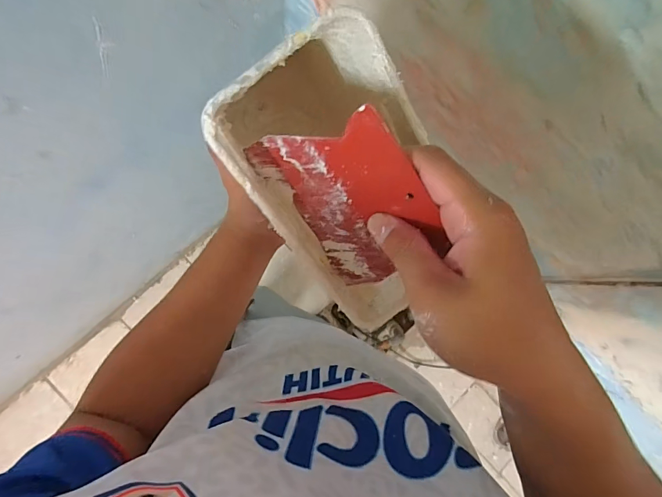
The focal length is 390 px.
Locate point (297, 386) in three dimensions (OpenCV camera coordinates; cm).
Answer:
(-3.0, 12.3, 34.5)

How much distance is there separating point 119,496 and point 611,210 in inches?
20.33

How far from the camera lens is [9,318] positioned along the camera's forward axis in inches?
33.30

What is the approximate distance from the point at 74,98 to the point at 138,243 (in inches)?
20.10

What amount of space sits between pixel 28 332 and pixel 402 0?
1102mm

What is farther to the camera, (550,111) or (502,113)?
(502,113)

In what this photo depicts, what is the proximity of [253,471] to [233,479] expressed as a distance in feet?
0.042

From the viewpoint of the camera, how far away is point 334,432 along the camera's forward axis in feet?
0.949

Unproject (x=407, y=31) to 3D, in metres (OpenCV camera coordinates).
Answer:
(0.097, -0.276, 0.492)

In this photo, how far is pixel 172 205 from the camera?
0.927m

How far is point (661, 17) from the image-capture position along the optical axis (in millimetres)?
281

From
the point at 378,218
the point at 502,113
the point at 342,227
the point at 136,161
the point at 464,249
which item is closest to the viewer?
the point at 464,249

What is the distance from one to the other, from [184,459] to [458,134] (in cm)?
52.0

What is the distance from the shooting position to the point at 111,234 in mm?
887

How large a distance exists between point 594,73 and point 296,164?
30.2 centimetres

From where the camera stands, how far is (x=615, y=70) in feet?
1.087

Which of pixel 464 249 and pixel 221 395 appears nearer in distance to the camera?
pixel 464 249

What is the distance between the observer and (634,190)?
400 millimetres

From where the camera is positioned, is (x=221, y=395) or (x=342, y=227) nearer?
(x=342, y=227)

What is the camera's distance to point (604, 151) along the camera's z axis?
398 mm

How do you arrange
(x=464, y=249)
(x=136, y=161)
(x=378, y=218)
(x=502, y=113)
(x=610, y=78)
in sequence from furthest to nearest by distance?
(x=136, y=161) → (x=502, y=113) → (x=610, y=78) → (x=378, y=218) → (x=464, y=249)

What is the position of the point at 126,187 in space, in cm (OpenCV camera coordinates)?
(-42.6, -12.6, 80.9)

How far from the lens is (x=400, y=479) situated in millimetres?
257
